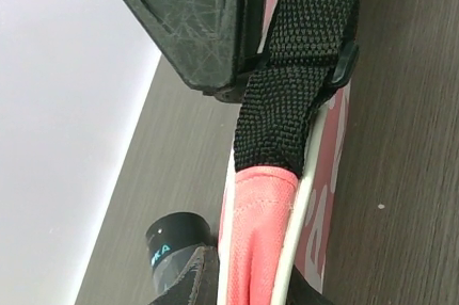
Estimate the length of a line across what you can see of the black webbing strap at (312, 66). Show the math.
Physical size ≈ 2.2 cm
Endpoints: (265, 50), (349, 79)
Size in pixels = √((349 − 265)² + (79 − 50)²) = 89 px
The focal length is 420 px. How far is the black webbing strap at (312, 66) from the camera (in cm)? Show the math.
Distance from the camera = focal length × physical size / size in pixels = 420 × 2.2 / 89 = 10.4 cm
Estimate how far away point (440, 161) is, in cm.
28.3
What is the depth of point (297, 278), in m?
0.113
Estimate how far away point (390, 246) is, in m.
0.290
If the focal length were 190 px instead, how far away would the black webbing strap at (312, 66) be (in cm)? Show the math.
Distance from the camera = focal length × physical size / size in pixels = 190 × 2.2 / 89 = 4.7 cm
